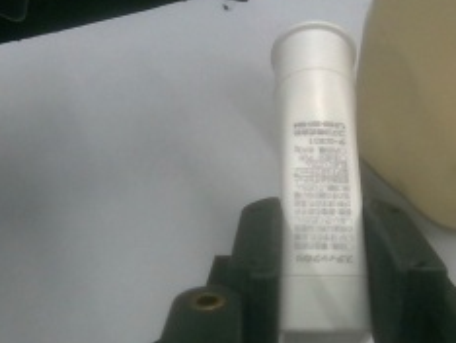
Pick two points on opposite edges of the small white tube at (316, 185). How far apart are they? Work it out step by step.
Real size ≈ 1.5 cm
Opposite edges: (283, 186), (359, 184)
Size in the image = sqrt((359 - 283)^2 + (186 - 184)^2) = 76 px
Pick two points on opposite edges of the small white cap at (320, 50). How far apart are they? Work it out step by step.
Real size ≈ 2.1 cm
Opposite edges: (273, 52), (355, 49)
Size in the image = sqrt((355 - 273)^2 + (52 - 49)^2) = 82 px
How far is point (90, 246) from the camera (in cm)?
18.3
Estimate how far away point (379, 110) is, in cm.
17.7
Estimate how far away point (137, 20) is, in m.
0.314
